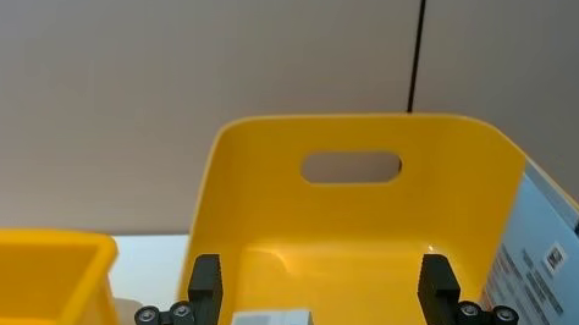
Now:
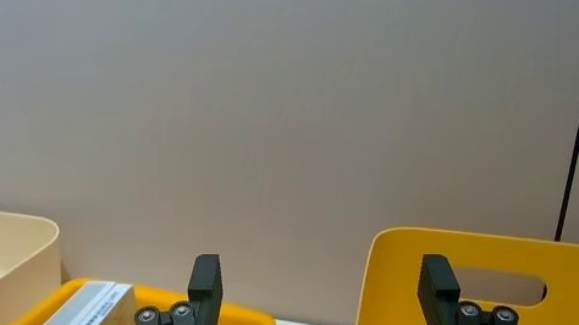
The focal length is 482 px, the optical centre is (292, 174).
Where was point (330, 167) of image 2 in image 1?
[162, 58]
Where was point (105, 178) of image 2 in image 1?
out of view
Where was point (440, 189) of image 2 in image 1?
[288, 71]
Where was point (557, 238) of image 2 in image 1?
[409, 111]
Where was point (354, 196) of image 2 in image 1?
[195, 88]
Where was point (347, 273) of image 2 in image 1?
[202, 174]
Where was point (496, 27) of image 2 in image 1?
out of view
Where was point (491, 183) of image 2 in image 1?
[340, 59]
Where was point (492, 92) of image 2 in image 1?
out of view
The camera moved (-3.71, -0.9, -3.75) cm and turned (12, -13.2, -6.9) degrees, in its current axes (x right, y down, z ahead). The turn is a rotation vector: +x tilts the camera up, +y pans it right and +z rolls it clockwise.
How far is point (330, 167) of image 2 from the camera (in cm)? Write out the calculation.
Same point in image 1: (162, 58)
Lens distortion: small
Corrected for the turn = (162, 58) rotated by (-12, 13.2, 6.9) degrees = (286, 156)
Parallax in x = 286 - 330 = -44 px
Pixels from centre = 286 - 292 = -6 px
Depth = (focal length * move right - pixels from centre * move ahead) / parallax = (482 * (-3.71) - (-6) * (-3.75)) / (-44) = (-1788.22 - 22.5) / (-44) = -1810.72 / (-44) = 41.2 cm
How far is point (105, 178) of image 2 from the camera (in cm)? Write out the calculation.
Same point in image 1: out of view, so can't triangulate
Depth by eye ≈ 46.2 cm
